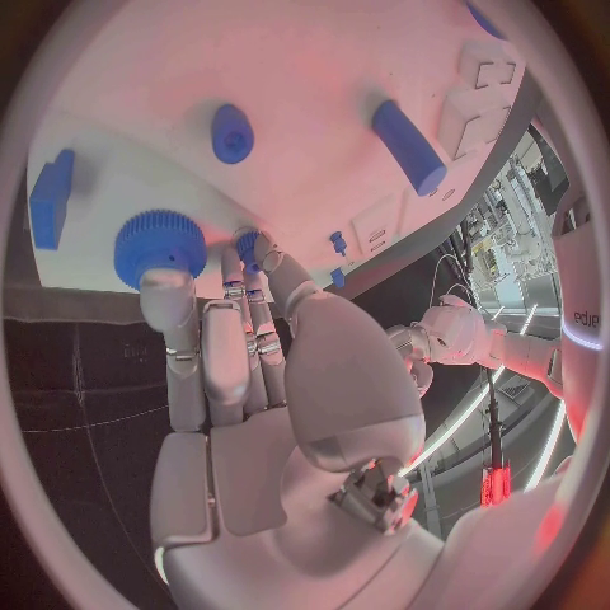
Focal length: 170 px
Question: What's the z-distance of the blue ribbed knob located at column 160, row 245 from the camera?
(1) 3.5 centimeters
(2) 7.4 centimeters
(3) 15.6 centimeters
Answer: 2

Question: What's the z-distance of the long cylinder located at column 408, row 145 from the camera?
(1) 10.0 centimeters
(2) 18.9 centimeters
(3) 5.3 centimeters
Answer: 3

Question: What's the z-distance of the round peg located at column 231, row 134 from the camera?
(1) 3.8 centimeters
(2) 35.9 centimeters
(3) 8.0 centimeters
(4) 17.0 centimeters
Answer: 1

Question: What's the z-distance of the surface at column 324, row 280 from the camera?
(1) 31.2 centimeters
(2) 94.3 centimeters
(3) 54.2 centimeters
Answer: 1

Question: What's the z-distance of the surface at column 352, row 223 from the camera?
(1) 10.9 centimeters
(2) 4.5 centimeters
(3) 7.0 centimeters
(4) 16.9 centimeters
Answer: 4

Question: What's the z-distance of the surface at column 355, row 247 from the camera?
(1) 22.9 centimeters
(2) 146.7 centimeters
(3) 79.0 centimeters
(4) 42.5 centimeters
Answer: 1

